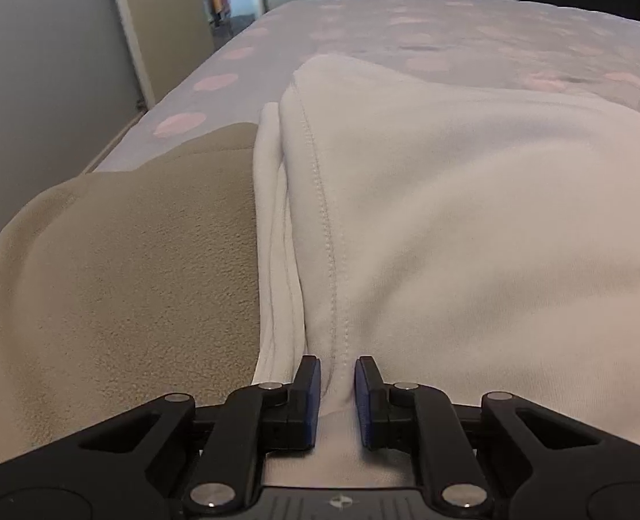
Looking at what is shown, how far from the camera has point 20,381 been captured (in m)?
0.166

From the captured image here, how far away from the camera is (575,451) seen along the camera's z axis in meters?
0.064

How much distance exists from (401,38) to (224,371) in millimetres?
718

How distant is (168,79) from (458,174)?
1.886 meters

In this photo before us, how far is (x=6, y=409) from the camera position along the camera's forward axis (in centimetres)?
15.9

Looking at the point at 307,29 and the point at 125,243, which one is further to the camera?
the point at 307,29

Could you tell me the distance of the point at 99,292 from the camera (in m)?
0.195

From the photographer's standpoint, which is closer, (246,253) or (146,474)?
(146,474)

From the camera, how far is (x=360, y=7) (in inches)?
37.27

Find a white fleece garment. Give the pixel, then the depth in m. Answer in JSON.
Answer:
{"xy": [481, 228], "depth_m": 0.159}

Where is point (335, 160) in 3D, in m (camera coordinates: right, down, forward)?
(0.007, -0.043, 0.182)

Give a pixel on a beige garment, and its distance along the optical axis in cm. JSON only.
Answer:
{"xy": [107, 275], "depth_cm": 20.1}

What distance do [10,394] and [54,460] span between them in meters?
0.146

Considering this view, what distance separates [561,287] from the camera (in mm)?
146

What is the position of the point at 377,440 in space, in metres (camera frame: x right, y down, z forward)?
(0.014, 0.045, 0.100)

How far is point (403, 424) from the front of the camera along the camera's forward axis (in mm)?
99

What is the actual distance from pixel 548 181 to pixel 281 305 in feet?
0.408

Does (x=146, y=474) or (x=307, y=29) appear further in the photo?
(x=307, y=29)

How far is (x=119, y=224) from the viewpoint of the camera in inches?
8.93
